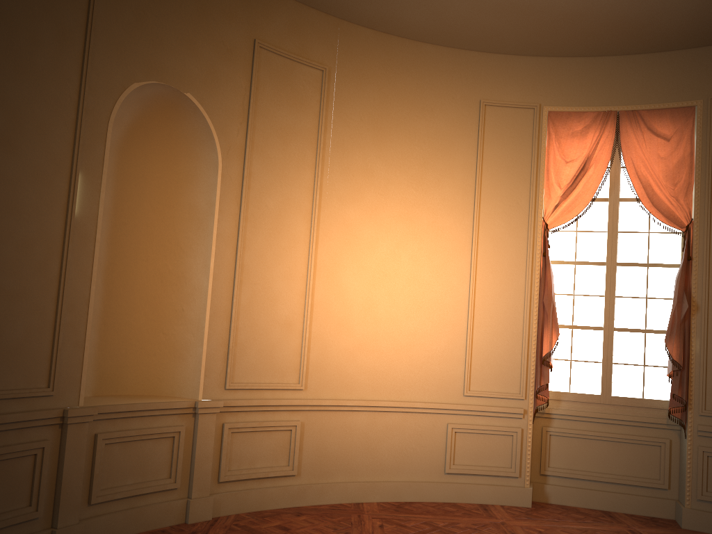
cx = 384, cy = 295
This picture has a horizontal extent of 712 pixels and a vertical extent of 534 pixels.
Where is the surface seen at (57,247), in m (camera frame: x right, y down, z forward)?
(-1.96, -0.28, 3.69)

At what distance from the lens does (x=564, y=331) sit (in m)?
5.95

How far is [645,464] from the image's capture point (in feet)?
18.6

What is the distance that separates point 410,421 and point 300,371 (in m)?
1.15

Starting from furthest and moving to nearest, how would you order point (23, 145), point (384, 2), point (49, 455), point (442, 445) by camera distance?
point (442, 445) > point (384, 2) > point (49, 455) > point (23, 145)

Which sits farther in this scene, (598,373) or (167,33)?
(598,373)

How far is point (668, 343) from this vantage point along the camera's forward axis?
5.40m

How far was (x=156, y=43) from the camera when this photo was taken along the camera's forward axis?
4.32 m

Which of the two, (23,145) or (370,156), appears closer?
(23,145)

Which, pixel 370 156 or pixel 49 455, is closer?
pixel 49 455

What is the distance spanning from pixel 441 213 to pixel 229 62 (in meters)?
2.26

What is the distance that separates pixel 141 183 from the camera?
15.5 feet

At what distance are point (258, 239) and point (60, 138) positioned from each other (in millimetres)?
1675

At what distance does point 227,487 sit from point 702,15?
5411 millimetres

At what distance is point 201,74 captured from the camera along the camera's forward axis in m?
4.64

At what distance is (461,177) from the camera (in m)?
5.85

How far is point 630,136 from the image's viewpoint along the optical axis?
5.74 metres

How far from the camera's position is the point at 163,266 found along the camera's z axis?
15.7ft

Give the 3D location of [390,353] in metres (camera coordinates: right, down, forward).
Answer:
(0.05, 0.53, 5.59)

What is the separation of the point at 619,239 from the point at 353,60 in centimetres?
300

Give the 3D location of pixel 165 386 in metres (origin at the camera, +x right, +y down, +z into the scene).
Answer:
(-1.68, 0.70, 4.73)

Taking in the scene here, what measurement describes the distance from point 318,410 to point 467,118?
306 cm

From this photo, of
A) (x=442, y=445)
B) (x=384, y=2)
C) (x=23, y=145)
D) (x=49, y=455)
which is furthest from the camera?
(x=442, y=445)
